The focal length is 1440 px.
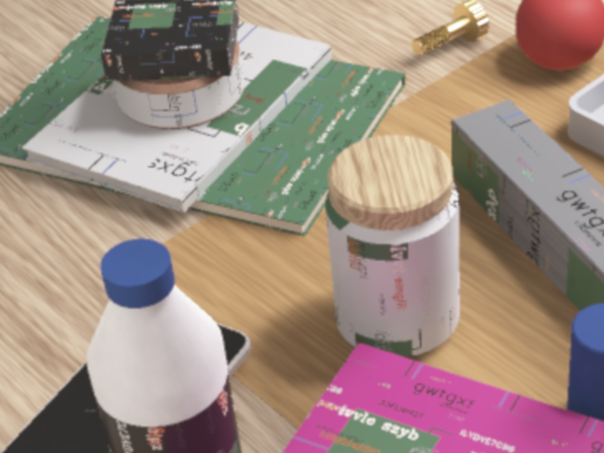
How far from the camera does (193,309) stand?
0.628 meters

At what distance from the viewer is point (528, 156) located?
84.4 centimetres

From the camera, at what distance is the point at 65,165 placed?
0.924 metres

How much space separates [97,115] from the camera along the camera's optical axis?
0.954m

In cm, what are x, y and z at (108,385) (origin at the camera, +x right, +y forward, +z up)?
(-8.4, 62.2, -6.9)

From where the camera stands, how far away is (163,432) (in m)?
0.630

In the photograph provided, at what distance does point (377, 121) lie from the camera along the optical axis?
955mm

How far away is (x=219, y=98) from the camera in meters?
0.928

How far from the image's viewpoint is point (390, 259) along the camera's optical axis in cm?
73.5

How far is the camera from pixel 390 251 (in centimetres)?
73.2
